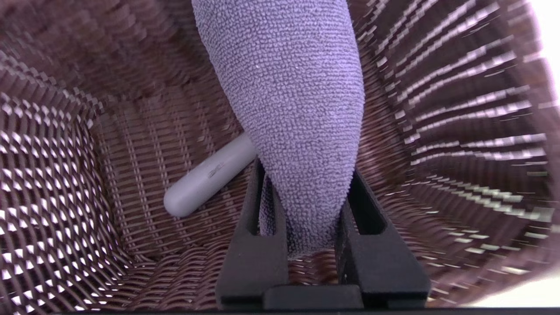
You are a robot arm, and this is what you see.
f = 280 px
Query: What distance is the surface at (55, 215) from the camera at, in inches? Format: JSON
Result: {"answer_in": 7.2}
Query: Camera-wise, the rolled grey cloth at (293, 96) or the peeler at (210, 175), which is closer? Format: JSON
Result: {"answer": "rolled grey cloth"}
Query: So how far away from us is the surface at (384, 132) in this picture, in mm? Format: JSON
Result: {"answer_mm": 220}
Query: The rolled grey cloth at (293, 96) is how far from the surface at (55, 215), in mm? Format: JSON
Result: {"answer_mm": 187}
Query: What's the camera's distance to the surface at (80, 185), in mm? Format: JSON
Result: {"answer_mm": 206}
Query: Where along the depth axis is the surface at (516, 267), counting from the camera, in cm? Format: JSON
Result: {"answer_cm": 12.3}
